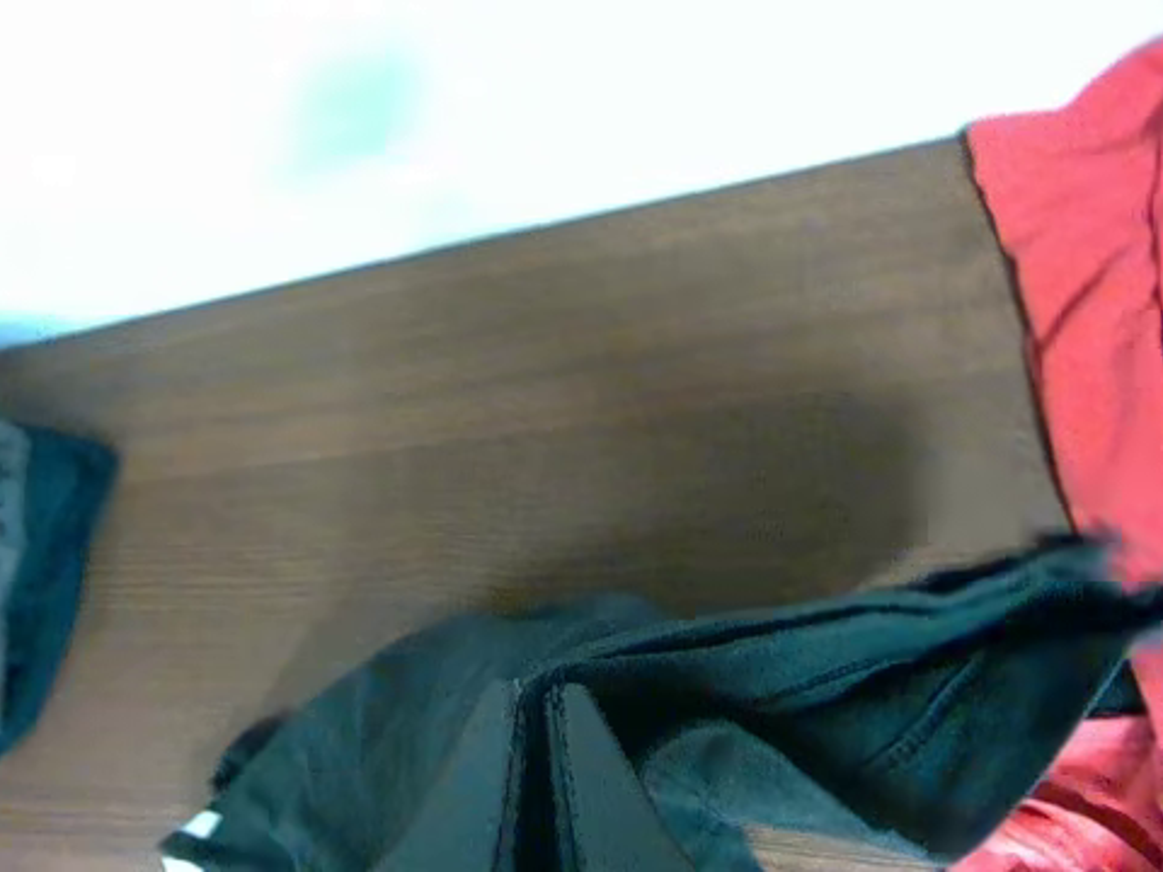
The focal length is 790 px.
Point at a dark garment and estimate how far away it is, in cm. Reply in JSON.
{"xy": [69, 480], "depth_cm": 61.6}
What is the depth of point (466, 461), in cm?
52.8
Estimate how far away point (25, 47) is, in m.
0.382
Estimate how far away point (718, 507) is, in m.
0.457
